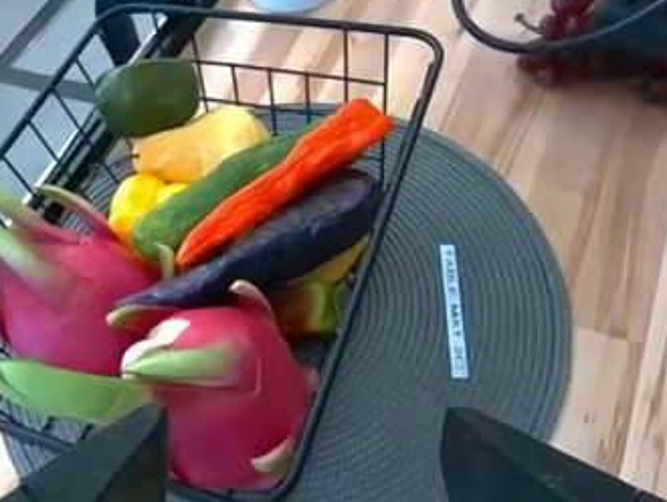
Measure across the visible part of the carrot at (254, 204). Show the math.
Real size: about 14.0 cm
Endpoints: (178, 263), (378, 109)
Apparent size = sqrt((378 - 178)^2 + (263 - 109)^2) = 252 px
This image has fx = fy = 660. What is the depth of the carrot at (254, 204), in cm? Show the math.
Distance = focal length * real size / apparent size = 660 * 14.0 / 252 = 36.7 cm
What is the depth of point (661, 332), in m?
0.374
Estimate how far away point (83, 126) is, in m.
0.524
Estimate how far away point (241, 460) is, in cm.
27.7
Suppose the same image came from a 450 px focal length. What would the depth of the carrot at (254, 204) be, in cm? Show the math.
Distance = focal length * real size / apparent size = 450 * 14.0 / 252 = 25.0 cm
